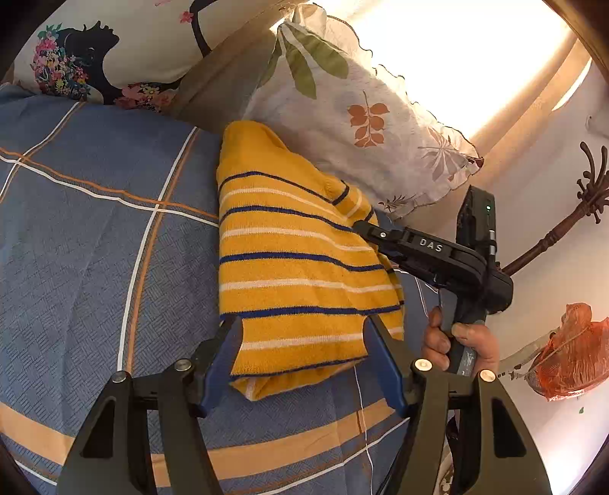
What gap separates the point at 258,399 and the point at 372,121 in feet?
1.209

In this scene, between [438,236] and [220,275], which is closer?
[220,275]

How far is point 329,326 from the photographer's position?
0.531ft

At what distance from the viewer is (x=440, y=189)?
451 millimetres

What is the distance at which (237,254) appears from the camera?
0.164 meters

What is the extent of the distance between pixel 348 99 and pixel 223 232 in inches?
9.66

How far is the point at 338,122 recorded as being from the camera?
0.962ft

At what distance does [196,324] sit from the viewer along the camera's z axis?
0.156m

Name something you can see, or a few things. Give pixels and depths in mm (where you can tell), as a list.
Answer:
- bedspread (95, 248)
- leaf pillow (365, 114): 283 mm

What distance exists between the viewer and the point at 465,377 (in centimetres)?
6.5

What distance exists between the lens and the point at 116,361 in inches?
4.04

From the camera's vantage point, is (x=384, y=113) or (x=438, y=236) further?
(x=438, y=236)

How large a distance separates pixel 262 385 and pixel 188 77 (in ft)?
1.274

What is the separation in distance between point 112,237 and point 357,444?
0.944 ft

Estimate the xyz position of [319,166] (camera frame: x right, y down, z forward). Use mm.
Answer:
(27, -151, 375)

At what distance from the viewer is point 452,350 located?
0.566 ft

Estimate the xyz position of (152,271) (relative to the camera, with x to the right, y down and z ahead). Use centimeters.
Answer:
(-11.4, 1.2, 15.1)

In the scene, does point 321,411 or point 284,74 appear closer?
point 321,411
